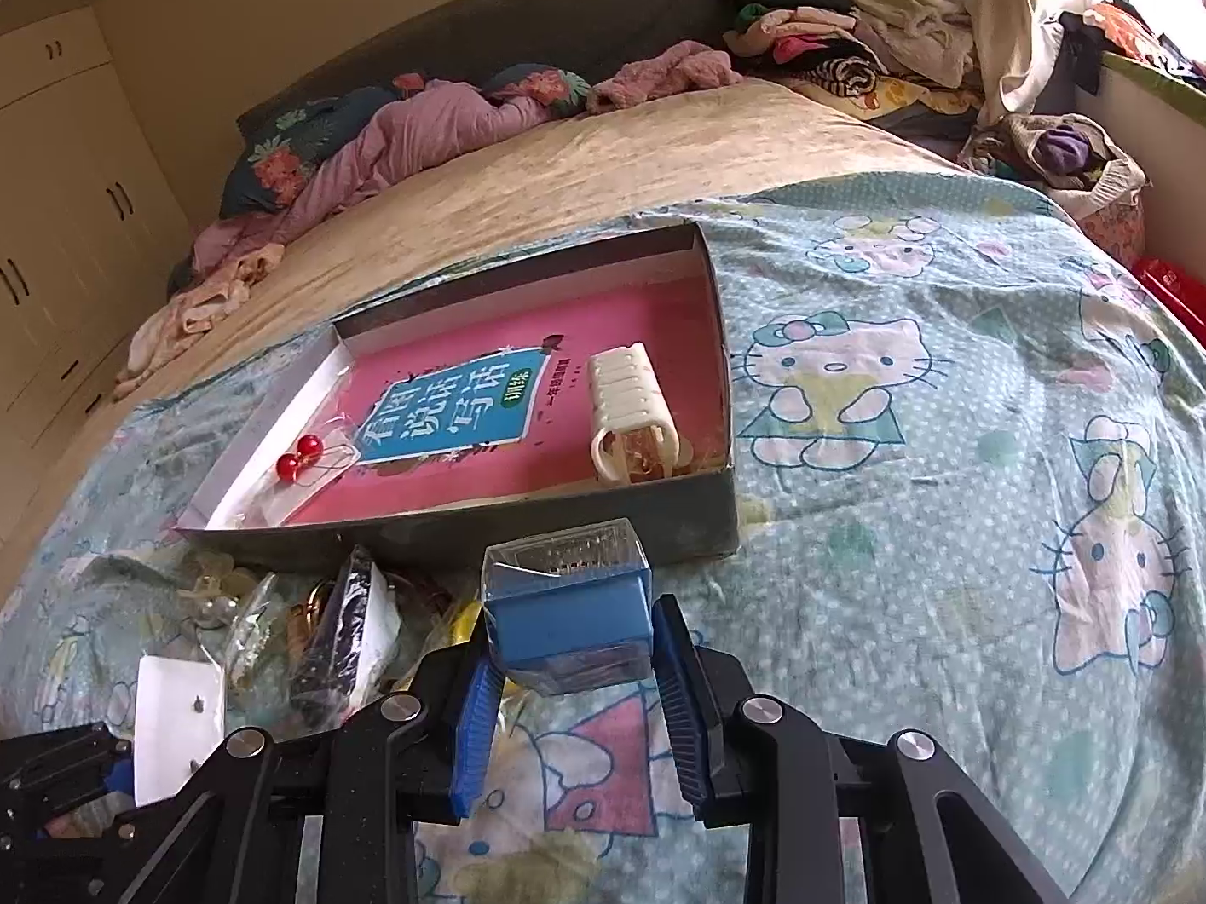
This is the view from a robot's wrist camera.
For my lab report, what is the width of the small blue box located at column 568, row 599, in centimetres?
~3.2cm
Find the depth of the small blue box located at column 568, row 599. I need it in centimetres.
~9.9cm
